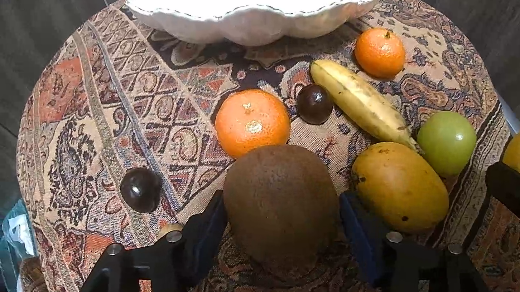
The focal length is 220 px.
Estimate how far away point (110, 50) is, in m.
0.19
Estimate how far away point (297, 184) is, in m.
0.09
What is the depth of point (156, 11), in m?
0.11
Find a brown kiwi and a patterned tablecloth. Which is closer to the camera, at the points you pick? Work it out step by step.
Brown kiwi: at (281, 202), depth ≈ 8.8 cm
Patterned tablecloth: at (107, 81), depth ≈ 17.0 cm
Depths: 8.8 < 17.0
Closer: brown kiwi
